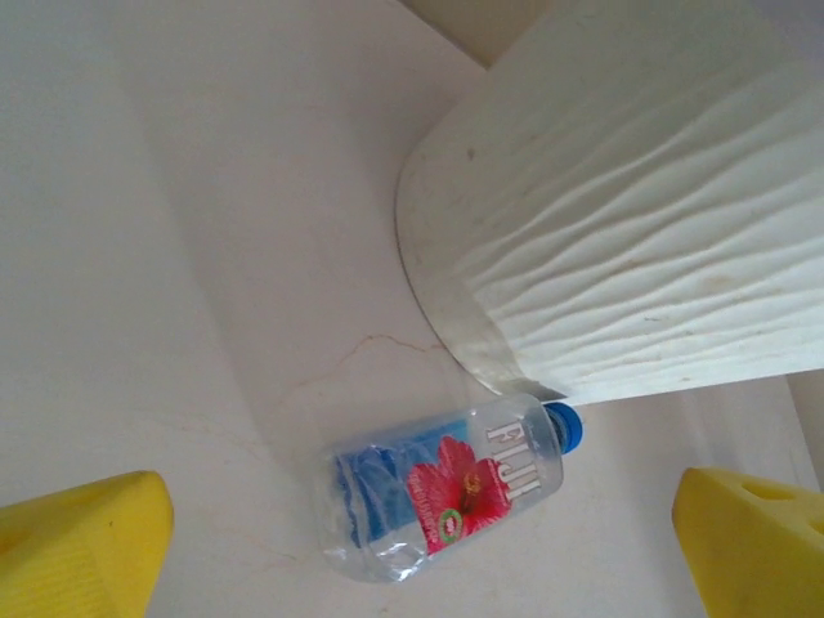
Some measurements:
With respect to the blue cap located at (564, 417), is the bottle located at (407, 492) on the right or the left as seen in the photo?

left

Judging by depth from the camera, is the blue cap located at (564, 417) farther or closer than the bottle?

farther

